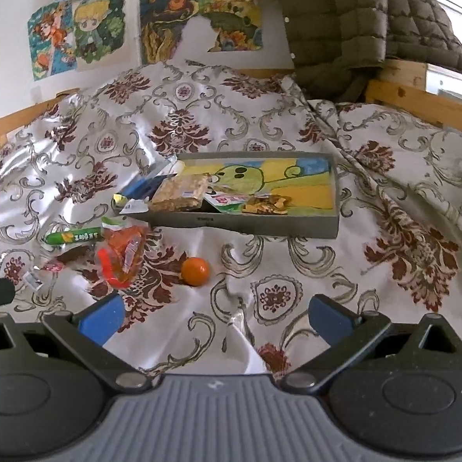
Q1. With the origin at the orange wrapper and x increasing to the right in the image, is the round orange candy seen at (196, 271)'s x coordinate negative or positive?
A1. positive

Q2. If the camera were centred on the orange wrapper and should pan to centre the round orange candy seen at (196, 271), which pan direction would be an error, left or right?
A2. left

